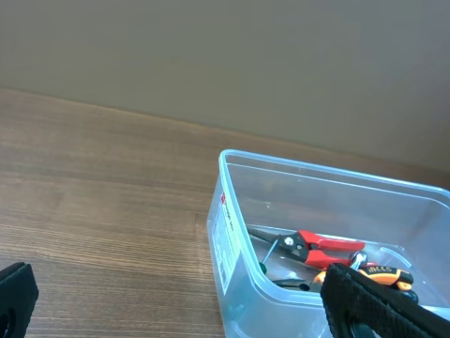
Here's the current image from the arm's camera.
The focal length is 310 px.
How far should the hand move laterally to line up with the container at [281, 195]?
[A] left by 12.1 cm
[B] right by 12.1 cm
B
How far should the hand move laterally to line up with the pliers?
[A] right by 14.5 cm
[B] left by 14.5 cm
A
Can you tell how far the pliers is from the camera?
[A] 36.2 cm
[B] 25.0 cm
A
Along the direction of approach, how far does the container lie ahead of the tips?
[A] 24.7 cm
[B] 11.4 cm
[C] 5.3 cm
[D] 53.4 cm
A
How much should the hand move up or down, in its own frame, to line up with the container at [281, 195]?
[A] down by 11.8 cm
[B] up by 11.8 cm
A
